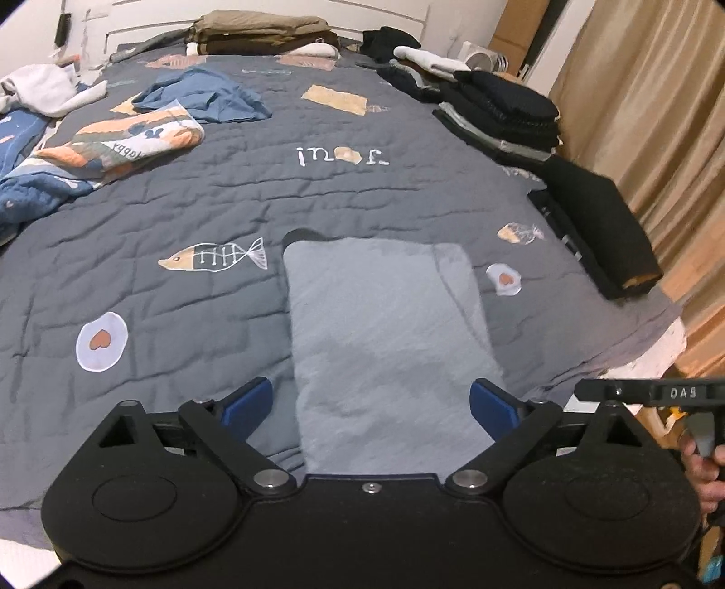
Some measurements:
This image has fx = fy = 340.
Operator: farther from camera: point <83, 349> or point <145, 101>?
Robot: Point <145, 101>
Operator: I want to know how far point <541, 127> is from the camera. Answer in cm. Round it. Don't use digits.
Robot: Eighty-one centimetres
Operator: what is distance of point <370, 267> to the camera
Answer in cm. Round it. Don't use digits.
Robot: Thirty-eight centimetres
